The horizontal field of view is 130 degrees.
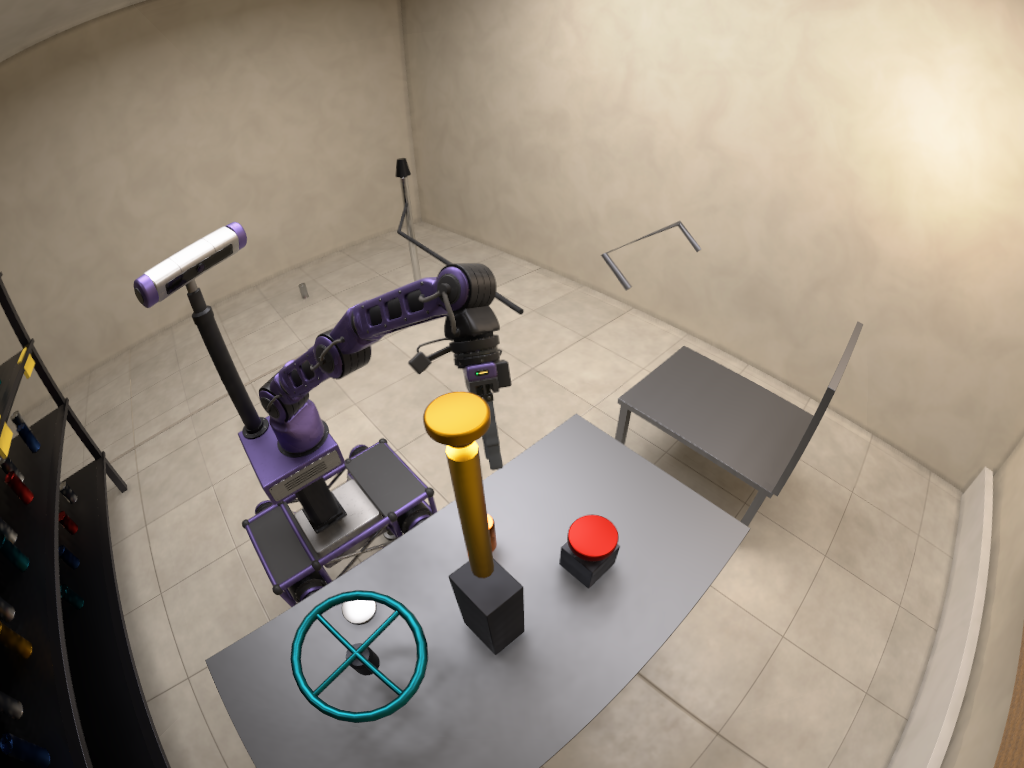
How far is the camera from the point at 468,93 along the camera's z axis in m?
3.524

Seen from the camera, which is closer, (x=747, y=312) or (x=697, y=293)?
(x=747, y=312)

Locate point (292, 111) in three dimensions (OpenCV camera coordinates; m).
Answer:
(-2.103, -2.610, 3.438)

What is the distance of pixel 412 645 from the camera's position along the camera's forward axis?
80.6 cm

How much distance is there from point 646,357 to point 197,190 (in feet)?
13.469

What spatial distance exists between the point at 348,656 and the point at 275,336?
10.439 feet

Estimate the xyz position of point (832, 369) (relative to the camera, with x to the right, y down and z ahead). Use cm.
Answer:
(198.3, -9.0, 231.7)

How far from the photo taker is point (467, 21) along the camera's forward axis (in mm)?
3052

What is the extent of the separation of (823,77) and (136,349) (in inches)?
221.80

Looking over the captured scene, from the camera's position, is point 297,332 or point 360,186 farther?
point 360,186

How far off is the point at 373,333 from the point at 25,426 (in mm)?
2235

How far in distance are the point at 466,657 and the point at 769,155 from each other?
269.8 cm

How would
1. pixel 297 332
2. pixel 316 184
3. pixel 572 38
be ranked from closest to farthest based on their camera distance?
pixel 572 38 < pixel 297 332 < pixel 316 184

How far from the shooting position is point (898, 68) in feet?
4.000

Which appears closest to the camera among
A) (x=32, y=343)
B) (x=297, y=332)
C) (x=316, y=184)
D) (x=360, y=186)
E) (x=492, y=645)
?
(x=492, y=645)

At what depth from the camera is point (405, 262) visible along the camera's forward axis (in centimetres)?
418.9

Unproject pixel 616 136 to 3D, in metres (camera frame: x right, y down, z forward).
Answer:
(0.717, -1.699, 2.735)

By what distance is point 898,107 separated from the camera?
1.334 m

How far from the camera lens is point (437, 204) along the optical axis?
472.9cm

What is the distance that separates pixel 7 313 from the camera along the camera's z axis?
3.886ft

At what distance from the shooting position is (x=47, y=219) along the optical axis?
2.209m

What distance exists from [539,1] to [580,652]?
12.343ft

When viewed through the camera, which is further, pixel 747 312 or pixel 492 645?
pixel 747 312
